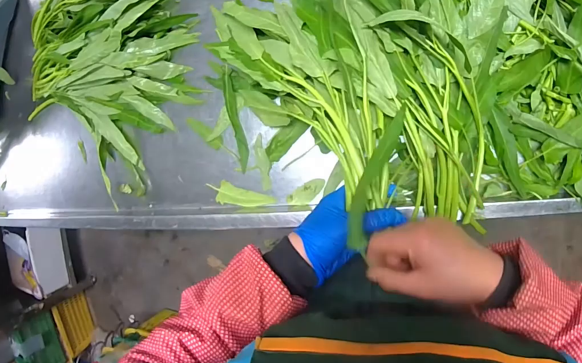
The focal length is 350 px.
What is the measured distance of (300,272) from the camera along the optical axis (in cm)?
33.7

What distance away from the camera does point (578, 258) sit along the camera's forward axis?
965 mm

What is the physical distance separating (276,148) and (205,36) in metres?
0.214

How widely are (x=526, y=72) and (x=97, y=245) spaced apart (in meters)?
2.068

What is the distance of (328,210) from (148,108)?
35.5 centimetres

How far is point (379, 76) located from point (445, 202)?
0.174 m

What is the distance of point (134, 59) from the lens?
19.59 inches

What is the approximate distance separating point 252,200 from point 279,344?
303 millimetres

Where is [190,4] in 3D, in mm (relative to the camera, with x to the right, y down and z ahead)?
(-178, -287, 509)

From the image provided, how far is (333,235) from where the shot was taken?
1.107 feet

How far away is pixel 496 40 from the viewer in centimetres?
36.6

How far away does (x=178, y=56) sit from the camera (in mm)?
518

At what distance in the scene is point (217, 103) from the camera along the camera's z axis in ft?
1.623

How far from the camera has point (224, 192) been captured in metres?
0.514

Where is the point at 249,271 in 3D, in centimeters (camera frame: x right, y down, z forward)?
(-4.2, 8.5, 32.6)

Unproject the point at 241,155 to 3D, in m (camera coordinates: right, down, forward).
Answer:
(-0.071, -0.037, 0.501)

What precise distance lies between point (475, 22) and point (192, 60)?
40.9 centimetres

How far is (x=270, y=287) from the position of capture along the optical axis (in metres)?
0.316
